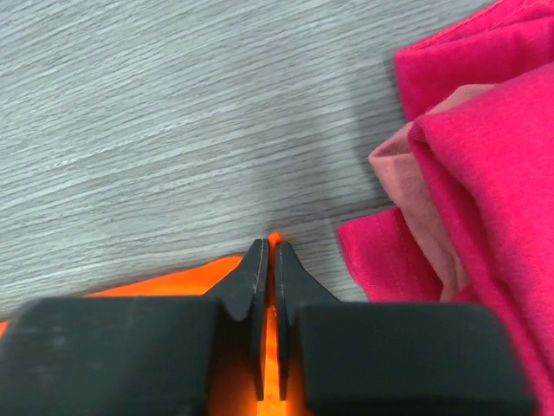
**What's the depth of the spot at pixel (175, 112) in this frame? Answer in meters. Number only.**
0.153

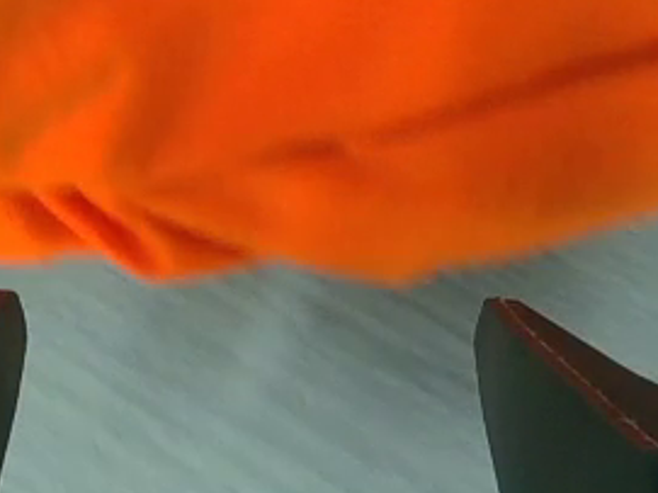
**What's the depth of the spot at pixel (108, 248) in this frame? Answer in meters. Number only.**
0.189

